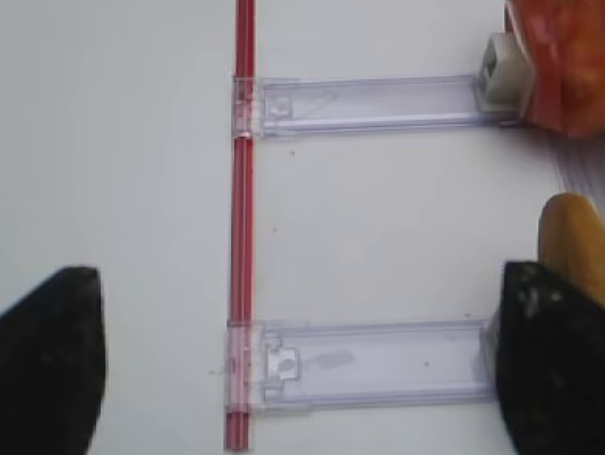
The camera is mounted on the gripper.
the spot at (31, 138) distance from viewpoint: 40.8 centimetres.
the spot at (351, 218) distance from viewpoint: 38.0 centimetres.
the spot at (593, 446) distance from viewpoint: 9.2 centimetres.
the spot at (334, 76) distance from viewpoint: 42.2 centimetres.
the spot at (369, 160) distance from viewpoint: 39.5 centimetres.
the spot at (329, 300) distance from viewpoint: 36.1 centimetres.
